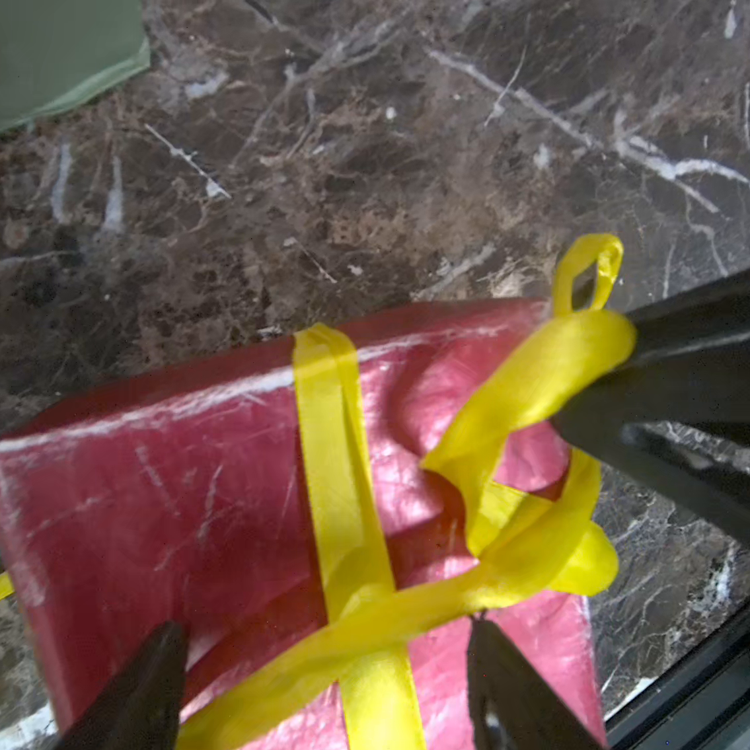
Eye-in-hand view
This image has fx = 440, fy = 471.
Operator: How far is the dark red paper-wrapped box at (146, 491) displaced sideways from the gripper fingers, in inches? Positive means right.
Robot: -1.4
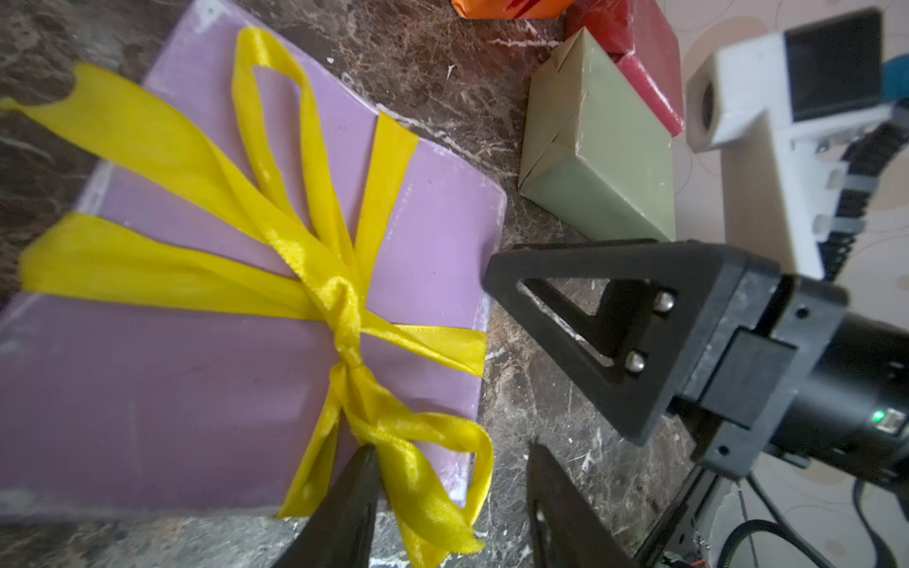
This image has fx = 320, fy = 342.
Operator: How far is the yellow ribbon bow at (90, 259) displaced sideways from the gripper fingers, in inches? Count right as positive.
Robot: -3.1
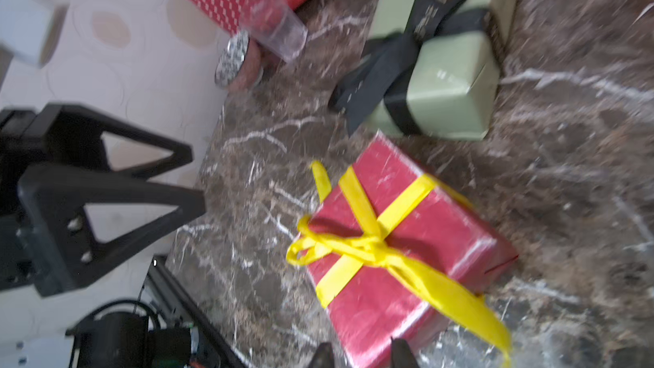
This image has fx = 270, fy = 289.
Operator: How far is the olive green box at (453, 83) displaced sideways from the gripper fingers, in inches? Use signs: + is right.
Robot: 2.7
